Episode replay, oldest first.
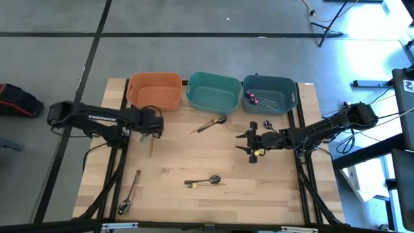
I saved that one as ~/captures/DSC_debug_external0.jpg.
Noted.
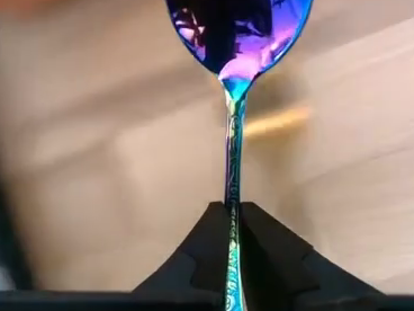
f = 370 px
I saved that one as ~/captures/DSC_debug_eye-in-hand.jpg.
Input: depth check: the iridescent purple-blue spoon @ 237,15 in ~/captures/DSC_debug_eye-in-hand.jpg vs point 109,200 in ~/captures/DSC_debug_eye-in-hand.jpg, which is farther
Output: Point 109,200 in ~/captures/DSC_debug_eye-in-hand.jpg.
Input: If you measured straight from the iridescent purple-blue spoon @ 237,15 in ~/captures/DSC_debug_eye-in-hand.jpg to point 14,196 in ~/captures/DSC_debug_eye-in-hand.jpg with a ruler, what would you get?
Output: 4.6 in.
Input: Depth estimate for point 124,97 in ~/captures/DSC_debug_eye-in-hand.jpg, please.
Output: 5.7 in.
